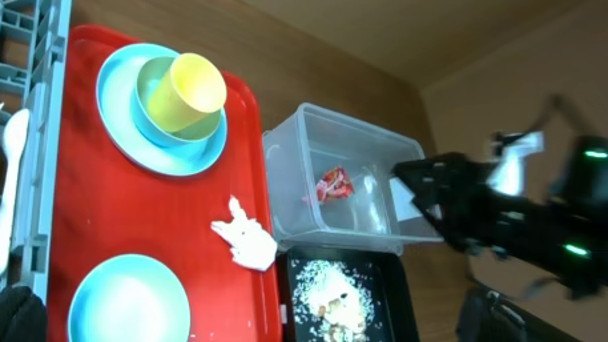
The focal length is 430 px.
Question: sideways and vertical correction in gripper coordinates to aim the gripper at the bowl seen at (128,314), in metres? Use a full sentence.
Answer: The in-plane displacement from the gripper axis to the bowl seen at (128,314) amounts to 0.122 m to the left and 0.256 m down.

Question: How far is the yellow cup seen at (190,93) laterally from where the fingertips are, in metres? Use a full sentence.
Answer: The side-to-side move that centers the gripper on the yellow cup seen at (190,93) is 0.069 m to the left.

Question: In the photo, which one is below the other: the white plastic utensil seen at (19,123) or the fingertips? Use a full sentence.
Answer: In the photo, the fingertips are below the white plastic utensil seen at (19,123).

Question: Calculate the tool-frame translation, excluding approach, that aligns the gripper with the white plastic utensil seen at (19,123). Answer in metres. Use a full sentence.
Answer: The alignment correction needed for the white plastic utensil seen at (19,123) in gripper coordinates is 0.218 m to the left and 0.077 m down.

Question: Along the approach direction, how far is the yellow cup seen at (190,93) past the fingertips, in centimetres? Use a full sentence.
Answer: In the gripper's forward direction, the gap from the tips to the yellow cup seen at (190,93) measures 39.5 cm.

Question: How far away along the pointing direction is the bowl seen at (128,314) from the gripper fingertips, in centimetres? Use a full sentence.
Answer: The forward distance from the fingertips along the tool axis to the bowl seen at (128,314) is 24.2 cm.

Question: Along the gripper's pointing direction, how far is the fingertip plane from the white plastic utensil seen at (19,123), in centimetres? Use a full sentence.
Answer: Only counting the approach direction, the white plastic utensil seen at (19,123) is forward of the fingertip plane by 30.3 cm.

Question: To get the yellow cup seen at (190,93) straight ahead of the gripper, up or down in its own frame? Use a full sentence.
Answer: In the tool frame, pointing straight at the yellow cup seen at (190,93) requires the gripper to move down.

